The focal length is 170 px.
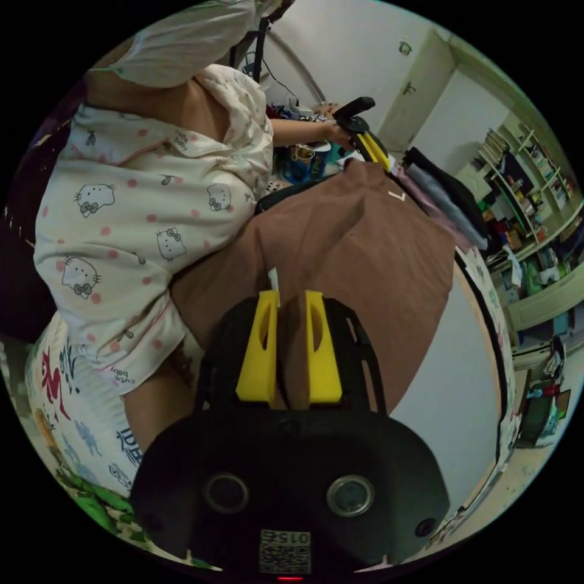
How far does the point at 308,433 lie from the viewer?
42mm

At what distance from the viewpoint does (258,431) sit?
43 mm

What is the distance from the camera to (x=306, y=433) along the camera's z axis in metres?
0.043
